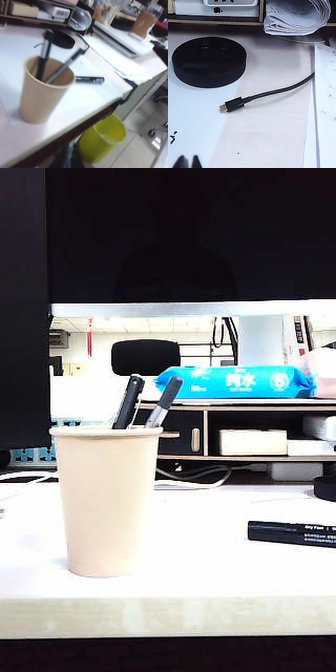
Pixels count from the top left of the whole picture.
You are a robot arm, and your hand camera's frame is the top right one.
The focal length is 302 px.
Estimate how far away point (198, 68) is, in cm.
38.6
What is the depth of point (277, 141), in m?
0.297
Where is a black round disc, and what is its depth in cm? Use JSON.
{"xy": [208, 61], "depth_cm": 40.0}
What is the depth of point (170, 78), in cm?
39.1
